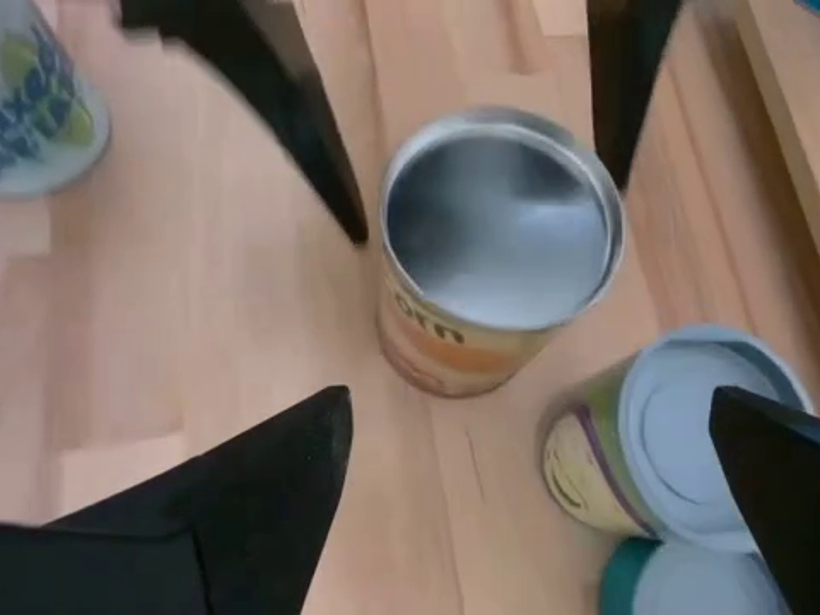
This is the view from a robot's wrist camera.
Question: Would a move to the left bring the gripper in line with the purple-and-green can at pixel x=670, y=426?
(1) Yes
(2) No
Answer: 2

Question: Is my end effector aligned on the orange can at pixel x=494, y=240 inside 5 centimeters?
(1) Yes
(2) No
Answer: 1

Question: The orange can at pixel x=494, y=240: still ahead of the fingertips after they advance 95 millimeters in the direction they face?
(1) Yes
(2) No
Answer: 2

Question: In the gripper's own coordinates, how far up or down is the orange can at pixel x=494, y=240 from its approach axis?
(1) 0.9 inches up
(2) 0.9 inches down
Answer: 1

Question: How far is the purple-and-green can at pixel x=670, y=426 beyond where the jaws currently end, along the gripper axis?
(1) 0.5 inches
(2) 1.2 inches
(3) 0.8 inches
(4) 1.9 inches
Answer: 4

